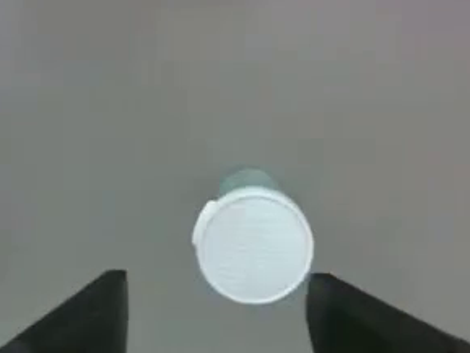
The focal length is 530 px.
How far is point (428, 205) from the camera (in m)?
0.176
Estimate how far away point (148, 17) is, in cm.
17.2
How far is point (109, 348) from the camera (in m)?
0.086
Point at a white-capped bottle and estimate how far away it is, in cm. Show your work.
Pixel: (252, 244)
Opposite edges: (209, 200), (298, 289)
Size in pixels = sqrt((298 - 209)^2 + (289 - 200)^2) = 126 px
True size: about 3.0 cm
Depth = focal length * true size / size in pixels = 530 * 3.0 / 126 = 12.6 cm
